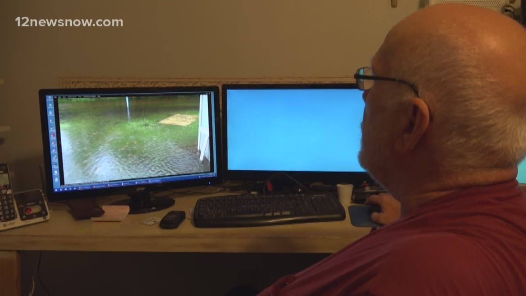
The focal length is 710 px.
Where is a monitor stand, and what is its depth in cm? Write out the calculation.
Pixel: (145, 202)
Endpoints: (112, 203), (174, 202)
Size in the image = sqrt((174 - 112)^2 + (203 - 202)^2) = 62 px
Physical size: about 18.5 cm
Depth = focal length * physical size / size in the image = 710 * 18.5 / 62 = 211.9 cm
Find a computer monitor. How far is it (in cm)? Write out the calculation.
Pixel: (129, 141)
Endpoints: (44, 146), (219, 138)
Size in the image = sqrt((219 - 44)^2 + (146 - 138)^2) = 175 px
Physical size: about 51.1 cm
Depth = focal length * physical size / size in the image = 710 * 51.1 / 175 = 207.3 cm
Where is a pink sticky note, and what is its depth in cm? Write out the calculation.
Pixel: (113, 213)
Endpoints: (91, 219), (129, 209)
Size in the image = sqrt((129 - 91)^2 + (219 - 209)^2) = 39 px
Physical size: about 10.9 cm
Depth = focal length * physical size / size in the image = 710 * 10.9 / 39 = 198.4 cm
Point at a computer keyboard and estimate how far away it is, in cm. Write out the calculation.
Pixel: (266, 209)
Endpoints: (193, 213), (343, 207)
Size in the image = sqrt((343 - 193)^2 + (213 - 207)^2) = 150 px
Physical size: about 41.4 cm
Depth = focal length * physical size / size in the image = 710 * 41.4 / 150 = 196.0 cm
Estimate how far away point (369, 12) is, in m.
2.31
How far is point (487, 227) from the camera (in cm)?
129.4
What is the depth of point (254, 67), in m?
2.33
